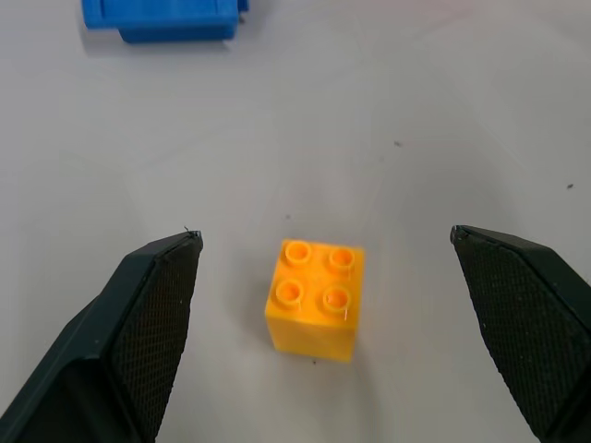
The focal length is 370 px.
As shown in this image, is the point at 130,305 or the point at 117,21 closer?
the point at 130,305

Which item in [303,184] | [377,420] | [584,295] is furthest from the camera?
[303,184]

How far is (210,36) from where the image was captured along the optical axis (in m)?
0.271

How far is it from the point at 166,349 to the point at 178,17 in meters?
0.241

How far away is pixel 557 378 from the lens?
0.204 feet

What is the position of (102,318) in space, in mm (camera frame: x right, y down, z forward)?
(-32, 16, 60)

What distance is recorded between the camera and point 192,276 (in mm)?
92

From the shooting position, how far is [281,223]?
189mm

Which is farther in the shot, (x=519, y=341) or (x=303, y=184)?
(x=303, y=184)

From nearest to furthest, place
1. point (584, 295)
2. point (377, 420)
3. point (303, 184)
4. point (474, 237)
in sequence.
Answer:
1. point (584, 295)
2. point (474, 237)
3. point (377, 420)
4. point (303, 184)

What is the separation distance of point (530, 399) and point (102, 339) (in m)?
0.078

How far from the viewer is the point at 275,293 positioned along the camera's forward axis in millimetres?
127

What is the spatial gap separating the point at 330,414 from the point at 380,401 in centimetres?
2.0

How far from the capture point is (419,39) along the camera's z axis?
0.287 metres

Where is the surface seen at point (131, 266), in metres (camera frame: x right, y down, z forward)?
(-0.032, 0.009, 0.071)

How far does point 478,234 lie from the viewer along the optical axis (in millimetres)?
89

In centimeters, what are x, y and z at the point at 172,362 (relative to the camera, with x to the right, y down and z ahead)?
(-2.6, 2.9, 7.5)

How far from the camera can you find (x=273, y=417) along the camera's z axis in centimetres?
13.4

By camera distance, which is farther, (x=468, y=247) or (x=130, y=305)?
(x=468, y=247)

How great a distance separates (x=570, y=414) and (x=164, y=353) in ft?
0.241

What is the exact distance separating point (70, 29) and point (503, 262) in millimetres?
354

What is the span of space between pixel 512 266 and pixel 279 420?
0.330 ft

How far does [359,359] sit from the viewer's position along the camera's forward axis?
147mm
